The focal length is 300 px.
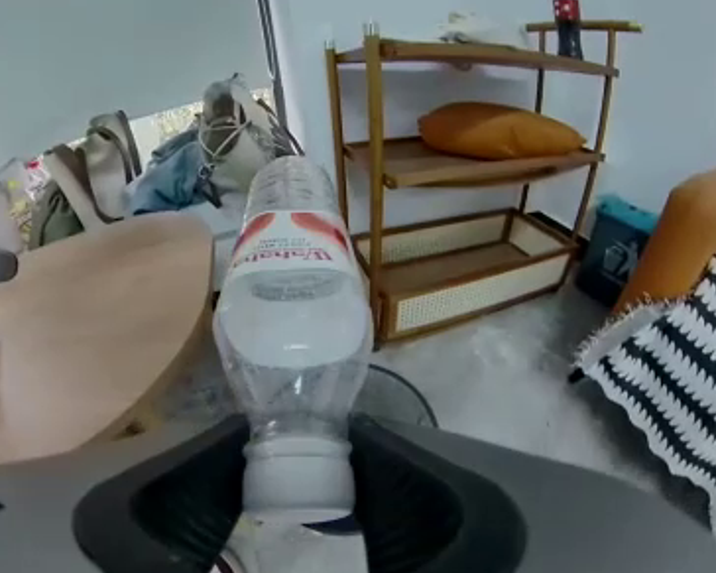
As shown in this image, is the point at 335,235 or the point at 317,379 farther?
the point at 335,235

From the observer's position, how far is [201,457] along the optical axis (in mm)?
67

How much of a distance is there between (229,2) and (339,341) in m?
0.94

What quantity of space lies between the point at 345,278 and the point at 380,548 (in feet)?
0.30

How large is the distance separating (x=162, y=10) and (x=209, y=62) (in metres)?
0.19

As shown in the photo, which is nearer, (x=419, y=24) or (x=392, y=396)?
(x=392, y=396)

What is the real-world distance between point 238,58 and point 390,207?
2.022ft

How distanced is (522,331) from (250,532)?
0.83m

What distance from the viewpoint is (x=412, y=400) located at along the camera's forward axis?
421mm

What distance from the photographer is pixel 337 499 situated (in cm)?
8.1

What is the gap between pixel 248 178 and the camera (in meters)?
0.58

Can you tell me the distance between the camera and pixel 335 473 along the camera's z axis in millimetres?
84

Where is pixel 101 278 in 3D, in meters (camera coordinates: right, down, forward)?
(-0.352, -0.009, 0.317)

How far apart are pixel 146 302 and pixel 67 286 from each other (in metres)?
0.18

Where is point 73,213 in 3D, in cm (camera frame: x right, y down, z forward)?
(-69.7, -18.2, 52.1)

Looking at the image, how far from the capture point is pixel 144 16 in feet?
1.55

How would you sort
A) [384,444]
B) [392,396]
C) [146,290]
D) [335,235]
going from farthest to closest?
[392,396], [146,290], [335,235], [384,444]

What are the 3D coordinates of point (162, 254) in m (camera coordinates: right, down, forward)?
(-0.271, -0.044, 0.357)

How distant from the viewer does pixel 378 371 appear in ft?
1.44

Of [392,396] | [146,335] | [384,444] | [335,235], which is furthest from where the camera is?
[392,396]

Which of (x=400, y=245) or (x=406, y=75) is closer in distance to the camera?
(x=406, y=75)

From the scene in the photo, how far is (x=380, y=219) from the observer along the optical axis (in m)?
0.56

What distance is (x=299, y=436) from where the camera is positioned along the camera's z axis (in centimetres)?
8.7
